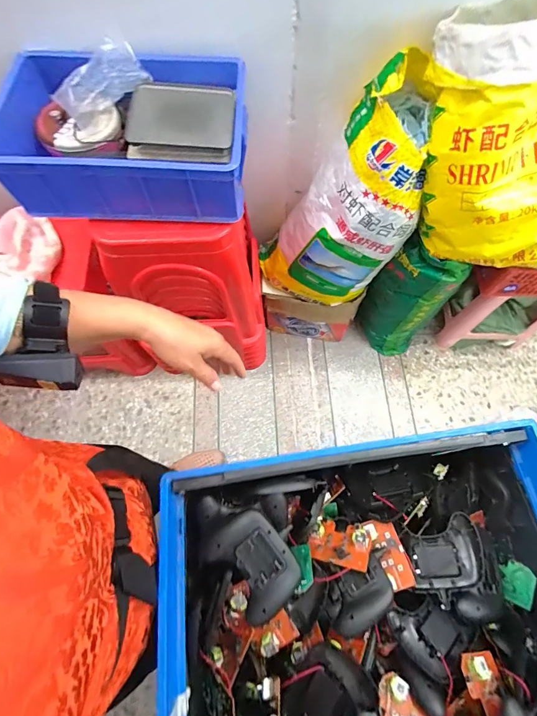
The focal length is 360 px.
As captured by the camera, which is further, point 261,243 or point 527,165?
point 261,243

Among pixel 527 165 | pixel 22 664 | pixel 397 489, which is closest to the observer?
pixel 22 664

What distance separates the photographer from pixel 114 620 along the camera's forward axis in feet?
1.06

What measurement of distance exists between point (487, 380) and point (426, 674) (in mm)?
1197

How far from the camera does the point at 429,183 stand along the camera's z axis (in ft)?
2.43

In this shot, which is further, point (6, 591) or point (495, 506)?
point (495, 506)

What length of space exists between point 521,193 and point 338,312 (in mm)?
621

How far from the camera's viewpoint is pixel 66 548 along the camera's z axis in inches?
8.87

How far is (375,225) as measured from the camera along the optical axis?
2.657 feet

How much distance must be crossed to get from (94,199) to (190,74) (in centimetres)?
31.6

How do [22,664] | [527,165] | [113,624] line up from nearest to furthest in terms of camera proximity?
[22,664], [113,624], [527,165]

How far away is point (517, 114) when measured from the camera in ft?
1.91

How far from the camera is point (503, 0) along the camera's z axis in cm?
61.9

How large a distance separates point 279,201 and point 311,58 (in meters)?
0.41

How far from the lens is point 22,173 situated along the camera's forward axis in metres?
0.61

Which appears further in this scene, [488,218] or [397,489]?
[488,218]

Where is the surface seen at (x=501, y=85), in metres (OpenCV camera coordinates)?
(0.392, -0.460, 0.554)

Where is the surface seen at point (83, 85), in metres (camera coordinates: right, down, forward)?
(-0.337, -0.502, 0.644)

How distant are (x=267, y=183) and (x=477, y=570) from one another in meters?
1.02

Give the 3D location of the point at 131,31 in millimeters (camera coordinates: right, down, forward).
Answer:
(-316, -761, 803)

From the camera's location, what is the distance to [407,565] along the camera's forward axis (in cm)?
51.1

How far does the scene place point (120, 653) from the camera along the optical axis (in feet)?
1.19

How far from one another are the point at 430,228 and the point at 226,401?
2.949ft
